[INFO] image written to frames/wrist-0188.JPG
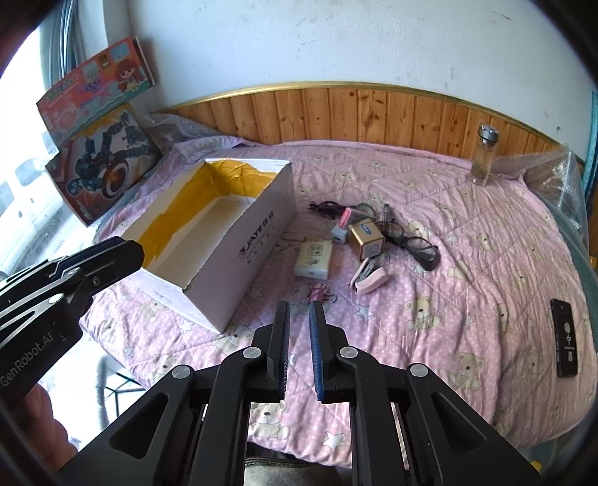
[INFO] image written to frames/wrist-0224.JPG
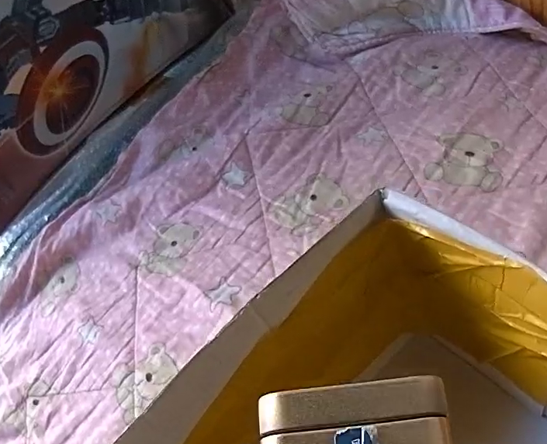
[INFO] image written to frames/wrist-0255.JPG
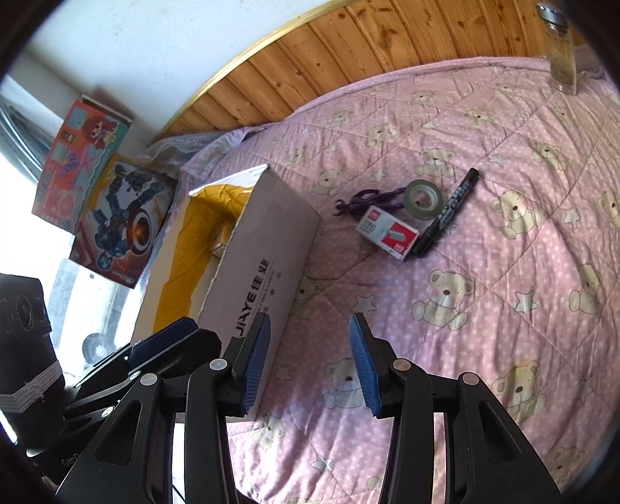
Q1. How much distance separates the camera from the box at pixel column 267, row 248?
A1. 26.3 centimeters

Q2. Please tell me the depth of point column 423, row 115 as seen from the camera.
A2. 31.4 centimeters

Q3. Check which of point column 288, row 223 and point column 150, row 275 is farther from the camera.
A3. Point column 150, row 275

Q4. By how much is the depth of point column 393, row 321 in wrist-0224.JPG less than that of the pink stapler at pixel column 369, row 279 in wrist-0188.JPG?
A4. 8.9 centimeters

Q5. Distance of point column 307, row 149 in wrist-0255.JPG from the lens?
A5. 44.9 centimeters

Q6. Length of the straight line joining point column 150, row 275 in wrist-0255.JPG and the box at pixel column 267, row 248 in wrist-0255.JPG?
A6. 24.5 centimeters

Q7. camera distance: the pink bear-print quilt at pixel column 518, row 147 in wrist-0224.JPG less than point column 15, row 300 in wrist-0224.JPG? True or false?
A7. True

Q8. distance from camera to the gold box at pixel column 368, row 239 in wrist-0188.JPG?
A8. 35.9 centimeters

